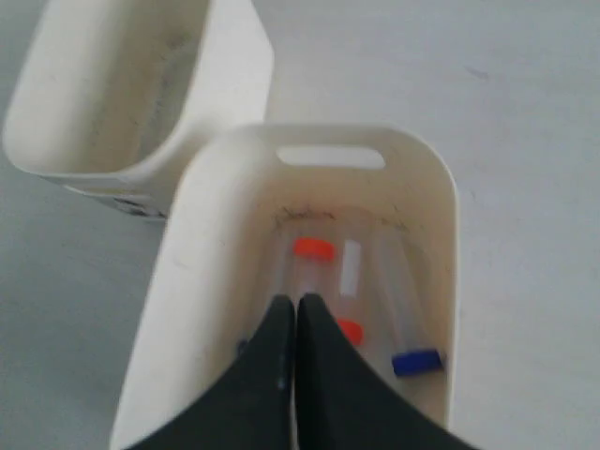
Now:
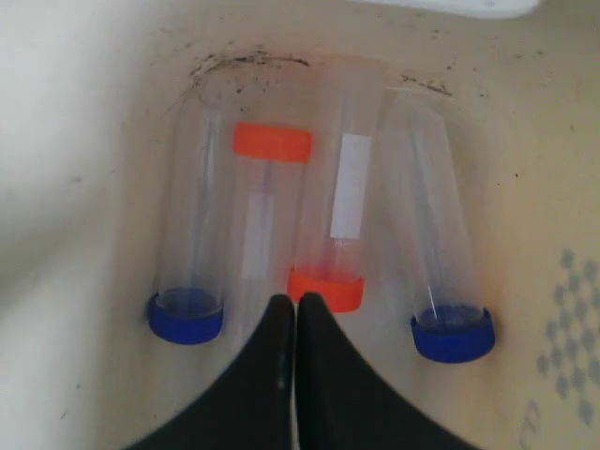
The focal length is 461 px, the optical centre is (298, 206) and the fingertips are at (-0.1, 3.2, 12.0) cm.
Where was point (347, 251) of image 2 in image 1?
[350, 304]
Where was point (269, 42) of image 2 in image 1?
[312, 202]
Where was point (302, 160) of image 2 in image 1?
[327, 258]
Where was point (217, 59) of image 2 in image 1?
[288, 212]
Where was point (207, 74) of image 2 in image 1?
[284, 222]
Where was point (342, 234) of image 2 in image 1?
[346, 292]
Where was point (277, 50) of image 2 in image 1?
[317, 208]
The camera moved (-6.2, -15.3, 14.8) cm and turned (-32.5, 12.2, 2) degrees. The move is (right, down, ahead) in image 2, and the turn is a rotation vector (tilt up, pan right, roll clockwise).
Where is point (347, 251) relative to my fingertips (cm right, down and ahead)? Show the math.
In image 1: (350, 304)
Lens distortion: small
Corrected for the turn = (350, 304) rotated by (32.5, -12.2, -2) degrees = (247, 32)
Shift in y = 32 - 251 = -219 px
Pixels from centre = 32 - 206 = -174 px
Depth = (focal length × move down - pixels from centre × move ahead) / shift = (461 × (-15.3) - (-174) × 14.8) / (-219) = (-7053.3 - (-2575.2)) / (-219) = -4478.1 / (-219) = 20.4 cm
Right of the camera = (x - centre x) × depth / focal length = (347 - 298) × 20.4 / 461 = 2.2 cm
Down from the camera = (y - centre y) × depth / focal length = (251 - 206) × 20.4 / 461 = 2.0 cm
Offset = (right, down, depth) - fingertips = (2.2, 2.0, 20.4) - (-0.1, 3.2, 12.0) = (2.3, -1.2, 8.4) cm
Between the fingers? no
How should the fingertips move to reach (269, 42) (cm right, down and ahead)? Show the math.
In image 1: (312, 202)
Lens distortion: small
Corrected for the turn = (312, 202) rotated by (32.5, -12.2, -2) degrees = (197, -96)
Shift in y = -96 - 42 = -138 px
Pixels from centre = -96 - 206 = -302 px
Depth = (focal length × move down - pixels from centre × move ahead) / shift = (461 × (-15.3) - (-302) × 14.8) / (-138) = (-7053.3 - (-4469.6)) / (-138) = -2583.7 / (-138) = 18.7 cm
Right of the camera = (x - centre x) × depth / focal length = (269 - 298) × 18.7 / 461 = -1.2 cm
Down from the camera = (y - centre y) × depth / focal length = (42 - 206) × 18.7 / 461 = -6.7 cm
Offset = (right, down, depth) - fingertips = (-1.2, -6.7, 18.7) - (-0.1, 3.2, 12.0) = (-1.1, -9.9, 6.7) cm
Between the fingers? no
